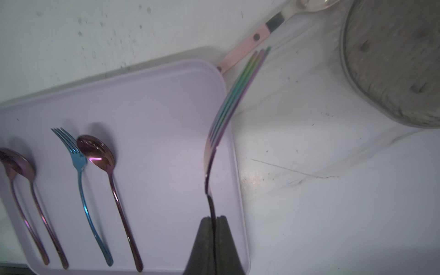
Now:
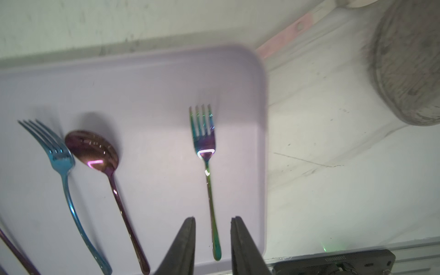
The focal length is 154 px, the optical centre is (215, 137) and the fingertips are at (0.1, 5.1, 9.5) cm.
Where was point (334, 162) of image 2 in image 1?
[326, 172]
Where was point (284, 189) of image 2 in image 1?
[267, 200]
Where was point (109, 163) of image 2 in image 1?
[107, 162]
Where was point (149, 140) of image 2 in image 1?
[138, 144]
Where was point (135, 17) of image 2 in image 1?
[127, 49]
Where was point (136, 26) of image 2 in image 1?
[128, 55]
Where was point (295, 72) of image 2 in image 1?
[264, 79]
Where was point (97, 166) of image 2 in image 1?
[98, 164]
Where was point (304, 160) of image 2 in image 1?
[287, 168]
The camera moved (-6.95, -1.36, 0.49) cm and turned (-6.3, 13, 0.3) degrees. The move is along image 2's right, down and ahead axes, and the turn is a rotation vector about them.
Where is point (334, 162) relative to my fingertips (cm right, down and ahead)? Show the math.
Same point in image 1: (326, 172)
Lens distortion: small
Corrected for the turn = (326, 172) rotated by (6.3, -13, -0.3) degrees = (278, 151)
Disparity in x = 278 − 334 = -56 px
Pixels from centre = 278 − 215 = 63 px
Depth = (focal length × move right − pixels from centre × move ahead) ÷ disparity = (154 × (-6.95) − 63 × 0.49) ÷ (-56) = (-1070.3 − 30.87) ÷ (-56) = -1101.17 ÷ (-56) = 19.7 cm
Right of the camera ≈ 15.3 cm
Down from the camera ≈ 3.0 cm
Offset = (right, down, depth) − fingertips = (15.3, 3.0, 19.7) − (0.1, 5.1, 9.5) = (15.2, -2.1, 10.2) cm
Between the fingers? no
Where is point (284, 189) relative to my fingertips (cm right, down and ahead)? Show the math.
Same point in image 1: (267, 200)
Lens distortion: small
Corrected for the turn = (267, 200) rotated by (6.3, -13, -0.3) degrees = (229, 178)
Disparity in x = 229 − 284 = -55 px
Pixels from centre = 229 − 215 = 14 px
Depth = (focal length × move right − pixels from centre × move ahead) ÷ disparity = (154 × (-6.95) − 14 × 0.49) ÷ (-55) = (-1070.3 − 6.86) ÷ (-55) = -1077.16 ÷ (-55) = 19.6 cm
Right of the camera ≈ 8.7 cm
Down from the camera ≈ 6.2 cm
Offset = (right, down, depth) − fingertips = (8.7, 6.2, 19.6) − (0.1, 5.1, 9.5) = (8.6, 1.1, 10.1) cm
Between the fingers? no
